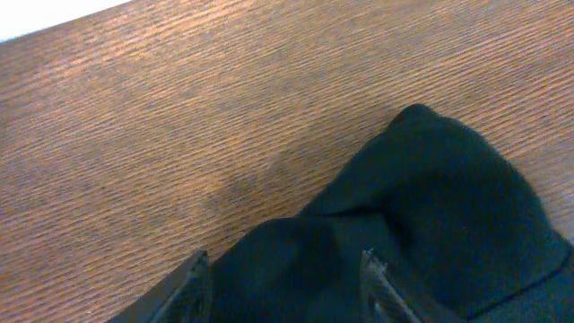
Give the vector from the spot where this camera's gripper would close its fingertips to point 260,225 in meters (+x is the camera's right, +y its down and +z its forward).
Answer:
(-0.011, -0.006, 0.031)

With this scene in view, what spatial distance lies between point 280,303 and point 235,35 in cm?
12.8

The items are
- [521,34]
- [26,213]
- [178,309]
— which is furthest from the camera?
[521,34]

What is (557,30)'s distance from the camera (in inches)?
6.09

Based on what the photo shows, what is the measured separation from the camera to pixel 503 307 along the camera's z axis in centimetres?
11.4

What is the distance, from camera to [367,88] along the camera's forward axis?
145mm

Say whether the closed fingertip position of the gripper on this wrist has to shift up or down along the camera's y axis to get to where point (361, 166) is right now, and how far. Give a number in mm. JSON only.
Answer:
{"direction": "up", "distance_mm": 32}

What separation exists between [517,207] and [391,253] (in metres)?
0.055

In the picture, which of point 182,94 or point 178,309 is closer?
point 178,309

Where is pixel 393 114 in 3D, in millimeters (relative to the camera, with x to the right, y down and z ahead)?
(52, -23, 143)

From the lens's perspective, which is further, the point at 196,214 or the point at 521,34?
the point at 521,34

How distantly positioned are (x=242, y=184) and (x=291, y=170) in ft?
0.077

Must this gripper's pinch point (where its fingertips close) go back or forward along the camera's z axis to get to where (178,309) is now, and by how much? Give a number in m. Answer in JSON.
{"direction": "back", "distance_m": 0.027}

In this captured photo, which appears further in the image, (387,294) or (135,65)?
(135,65)

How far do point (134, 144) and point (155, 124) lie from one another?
14 millimetres

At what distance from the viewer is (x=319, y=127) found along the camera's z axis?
0.461 ft

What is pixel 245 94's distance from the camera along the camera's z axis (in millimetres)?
142

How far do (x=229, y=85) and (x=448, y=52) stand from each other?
0.114 metres

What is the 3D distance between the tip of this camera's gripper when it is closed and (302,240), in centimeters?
2.7

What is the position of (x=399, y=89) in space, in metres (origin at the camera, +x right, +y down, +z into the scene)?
(0.056, -0.037, 0.146)

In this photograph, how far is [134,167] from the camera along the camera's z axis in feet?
0.441

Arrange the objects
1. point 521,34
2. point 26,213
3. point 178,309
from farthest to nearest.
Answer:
point 521,34, point 26,213, point 178,309

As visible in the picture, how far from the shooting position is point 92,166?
5.26 inches

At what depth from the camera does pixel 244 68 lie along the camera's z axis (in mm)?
144

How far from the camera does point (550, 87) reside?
0.149 metres

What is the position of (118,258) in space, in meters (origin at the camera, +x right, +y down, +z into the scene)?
(-0.074, 0.043, 0.127)

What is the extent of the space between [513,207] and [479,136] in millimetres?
33
